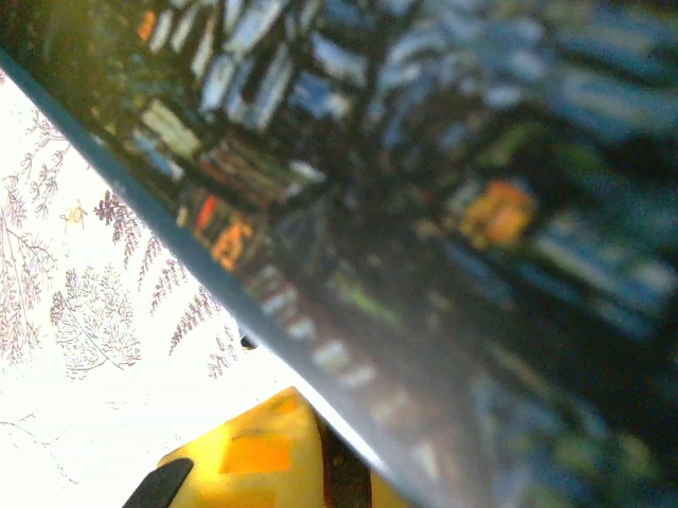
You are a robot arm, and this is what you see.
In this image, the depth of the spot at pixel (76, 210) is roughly 19cm.
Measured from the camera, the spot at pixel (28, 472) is 19cm away.
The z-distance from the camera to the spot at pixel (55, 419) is 18cm.
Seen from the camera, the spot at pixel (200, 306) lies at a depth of 14cm.
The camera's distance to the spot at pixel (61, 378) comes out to 19cm.
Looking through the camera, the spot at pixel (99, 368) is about 17cm away.
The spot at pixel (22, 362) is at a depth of 21cm.
